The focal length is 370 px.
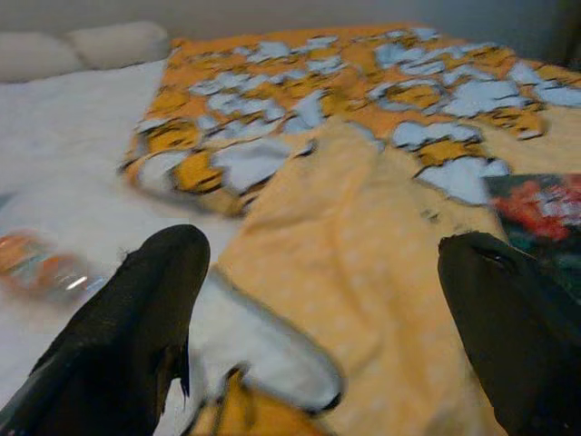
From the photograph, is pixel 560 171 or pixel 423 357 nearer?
pixel 423 357

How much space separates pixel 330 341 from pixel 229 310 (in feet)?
0.328

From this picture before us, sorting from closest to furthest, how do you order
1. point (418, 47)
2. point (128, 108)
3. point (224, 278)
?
point (224, 278) < point (128, 108) < point (418, 47)

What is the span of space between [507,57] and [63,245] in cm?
98.6

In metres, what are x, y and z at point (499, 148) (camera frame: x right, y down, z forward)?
(0.298, -0.107, 0.541)

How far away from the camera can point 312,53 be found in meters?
1.057

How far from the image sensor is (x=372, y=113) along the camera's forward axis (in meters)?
0.681

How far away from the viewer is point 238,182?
452 mm

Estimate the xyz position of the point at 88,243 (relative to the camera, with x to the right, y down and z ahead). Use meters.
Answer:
(-0.252, 0.026, 0.463)

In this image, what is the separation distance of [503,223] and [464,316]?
38.0 centimetres

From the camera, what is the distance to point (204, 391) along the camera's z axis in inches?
12.02

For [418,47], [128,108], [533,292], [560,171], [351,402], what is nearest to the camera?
[533,292]

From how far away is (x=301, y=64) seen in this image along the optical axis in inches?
38.59

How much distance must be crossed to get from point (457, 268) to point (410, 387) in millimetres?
234

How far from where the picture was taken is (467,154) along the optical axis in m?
0.533

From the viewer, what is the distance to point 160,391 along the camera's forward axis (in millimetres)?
74

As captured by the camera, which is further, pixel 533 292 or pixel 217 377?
pixel 217 377

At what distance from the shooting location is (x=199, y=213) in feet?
1.626

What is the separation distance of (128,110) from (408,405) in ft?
2.656

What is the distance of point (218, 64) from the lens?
102.7 cm

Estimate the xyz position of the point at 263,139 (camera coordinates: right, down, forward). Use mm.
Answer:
(-39, -110, 498)

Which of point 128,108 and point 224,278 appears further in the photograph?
point 128,108

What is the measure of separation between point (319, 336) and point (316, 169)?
19.7 centimetres
